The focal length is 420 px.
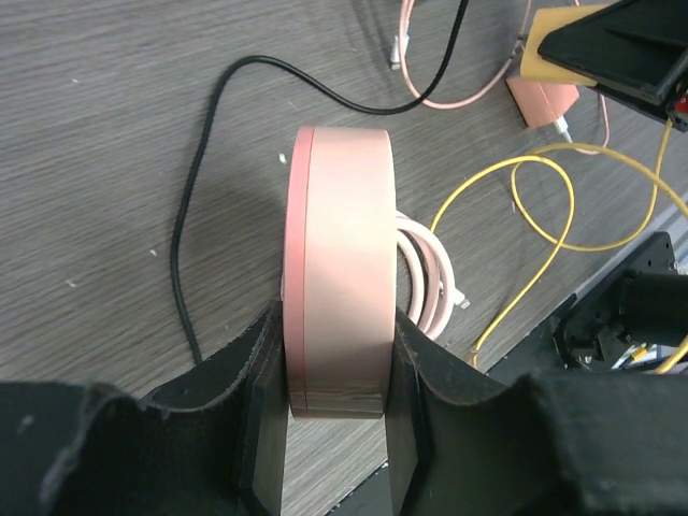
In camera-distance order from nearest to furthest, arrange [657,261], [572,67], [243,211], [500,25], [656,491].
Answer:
[656,491] → [243,211] → [572,67] → [500,25] → [657,261]

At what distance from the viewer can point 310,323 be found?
0.104m

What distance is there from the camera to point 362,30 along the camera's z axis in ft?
0.815

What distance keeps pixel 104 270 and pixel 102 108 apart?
0.070 meters

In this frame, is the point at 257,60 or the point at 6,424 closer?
the point at 6,424

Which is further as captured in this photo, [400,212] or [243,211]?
[400,212]

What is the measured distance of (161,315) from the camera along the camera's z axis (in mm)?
194

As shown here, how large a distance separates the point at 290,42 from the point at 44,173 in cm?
13.6

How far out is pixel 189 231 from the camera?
200 mm

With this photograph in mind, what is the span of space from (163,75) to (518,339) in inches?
11.45

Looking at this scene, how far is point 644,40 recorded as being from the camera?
0.215 meters

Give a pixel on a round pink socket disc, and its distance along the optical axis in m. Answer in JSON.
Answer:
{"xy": [343, 269], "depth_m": 0.102}

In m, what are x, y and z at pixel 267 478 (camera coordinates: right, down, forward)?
(-0.018, 0.050, 0.095)

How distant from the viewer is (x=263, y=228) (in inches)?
8.60

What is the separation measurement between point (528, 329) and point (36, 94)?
0.334 metres

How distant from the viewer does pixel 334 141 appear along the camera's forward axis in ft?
0.376

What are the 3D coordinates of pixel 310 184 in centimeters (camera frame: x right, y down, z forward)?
(-0.9, -1.9, 10.6)

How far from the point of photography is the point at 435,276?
10.43 inches
